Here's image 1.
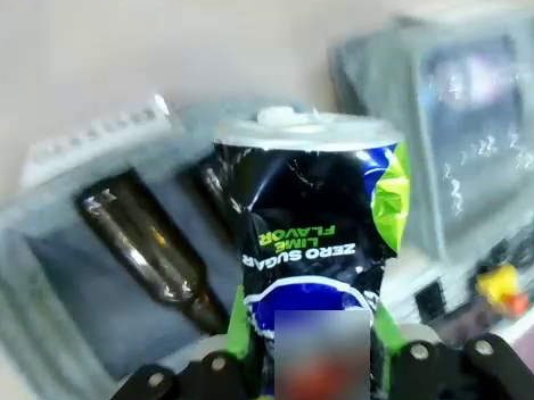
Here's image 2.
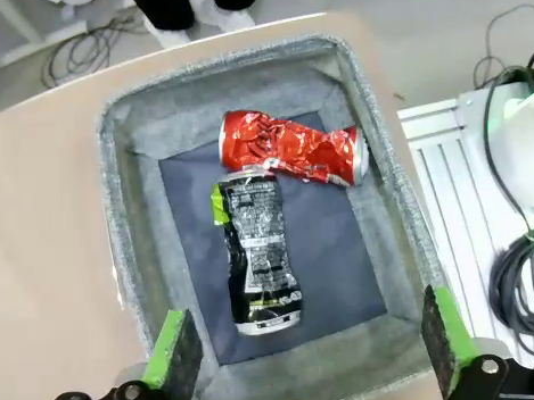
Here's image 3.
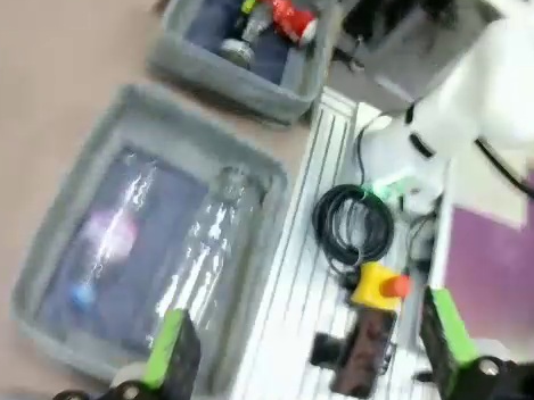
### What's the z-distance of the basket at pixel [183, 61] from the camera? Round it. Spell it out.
Forty-nine centimetres.

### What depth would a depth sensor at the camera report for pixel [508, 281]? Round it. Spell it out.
Seventy-seven centimetres.

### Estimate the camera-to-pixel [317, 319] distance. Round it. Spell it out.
Sixty-seven centimetres.

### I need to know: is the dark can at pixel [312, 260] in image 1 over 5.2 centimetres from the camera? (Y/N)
Y.

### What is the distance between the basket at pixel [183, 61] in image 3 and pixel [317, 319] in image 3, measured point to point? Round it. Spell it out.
Forty-six centimetres.

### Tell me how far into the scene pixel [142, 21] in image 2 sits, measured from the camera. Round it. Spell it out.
One hundred forty-one centimetres.

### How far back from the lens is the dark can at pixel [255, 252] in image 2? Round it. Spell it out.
Thirty-three centimetres.

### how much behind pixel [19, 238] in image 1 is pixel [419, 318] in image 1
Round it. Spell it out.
Thirty-six centimetres.

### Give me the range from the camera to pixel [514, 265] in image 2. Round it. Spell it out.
Forty-six centimetres.

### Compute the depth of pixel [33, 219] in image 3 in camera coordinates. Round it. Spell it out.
Forty-one centimetres.

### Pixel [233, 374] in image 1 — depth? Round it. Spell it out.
Ten centimetres.

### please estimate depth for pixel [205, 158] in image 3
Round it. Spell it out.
Fifty centimetres.

